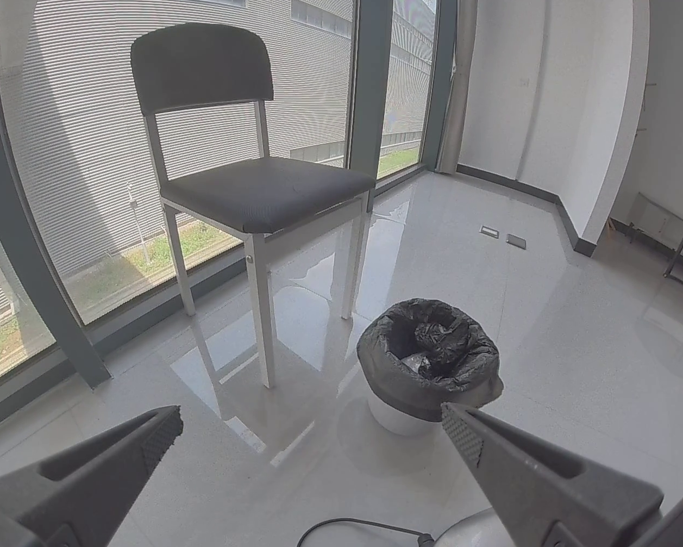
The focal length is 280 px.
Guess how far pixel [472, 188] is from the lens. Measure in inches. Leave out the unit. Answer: 92.9
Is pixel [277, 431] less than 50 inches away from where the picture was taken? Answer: Yes.
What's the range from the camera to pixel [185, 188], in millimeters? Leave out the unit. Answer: 493
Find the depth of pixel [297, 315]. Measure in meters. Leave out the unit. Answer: 0.868
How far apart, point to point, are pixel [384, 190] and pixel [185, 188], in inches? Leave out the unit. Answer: 62.8
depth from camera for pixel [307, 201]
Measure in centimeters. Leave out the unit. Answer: 46.4
